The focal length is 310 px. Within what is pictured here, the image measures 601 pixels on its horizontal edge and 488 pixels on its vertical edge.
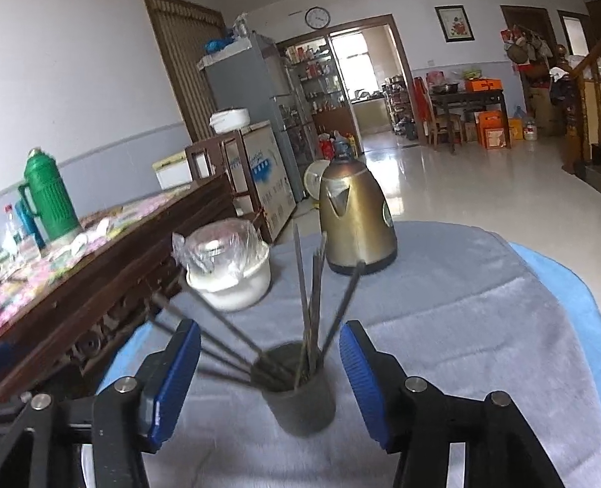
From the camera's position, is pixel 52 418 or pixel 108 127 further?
pixel 108 127

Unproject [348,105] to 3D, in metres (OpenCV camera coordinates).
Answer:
(0.767, -2.071, 4.228)

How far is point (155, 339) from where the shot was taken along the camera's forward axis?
555mm

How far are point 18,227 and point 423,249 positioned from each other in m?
1.288

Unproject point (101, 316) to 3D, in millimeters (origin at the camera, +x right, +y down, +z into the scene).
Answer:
(-410, 153, 525)

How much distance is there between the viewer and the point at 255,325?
54.3 centimetres

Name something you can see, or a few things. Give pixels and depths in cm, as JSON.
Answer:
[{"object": "dark cup", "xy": [302, 395], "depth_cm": 27.9}]

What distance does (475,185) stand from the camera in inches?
92.81

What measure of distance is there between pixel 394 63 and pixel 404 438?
491.3 centimetres

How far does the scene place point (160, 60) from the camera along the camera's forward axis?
81.96 inches

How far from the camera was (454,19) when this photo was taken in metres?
3.065

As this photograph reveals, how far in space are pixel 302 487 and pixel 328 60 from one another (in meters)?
4.795

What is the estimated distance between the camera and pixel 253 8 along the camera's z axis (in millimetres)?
3546

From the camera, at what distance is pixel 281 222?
8.277 ft

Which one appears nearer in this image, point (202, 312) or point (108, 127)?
point (202, 312)

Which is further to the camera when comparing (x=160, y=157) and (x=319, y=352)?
(x=160, y=157)

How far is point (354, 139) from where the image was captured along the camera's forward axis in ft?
14.379

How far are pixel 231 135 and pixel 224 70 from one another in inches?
60.41
